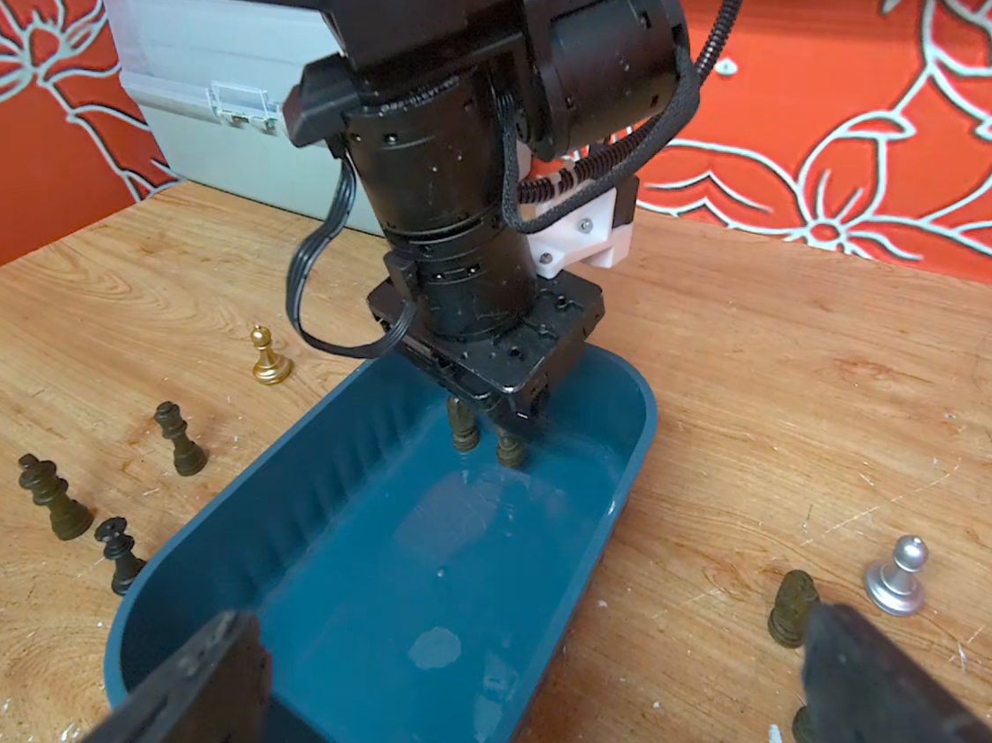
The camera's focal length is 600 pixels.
What's the lateral misalignment of the gold pawn relative to the jaws? (in centimeters)
=> Left: 20 centimetres
How far forward of the tool tip is the gold pawn, along the tool axis? (in centimeters)
=> Approximately 31 centimetres
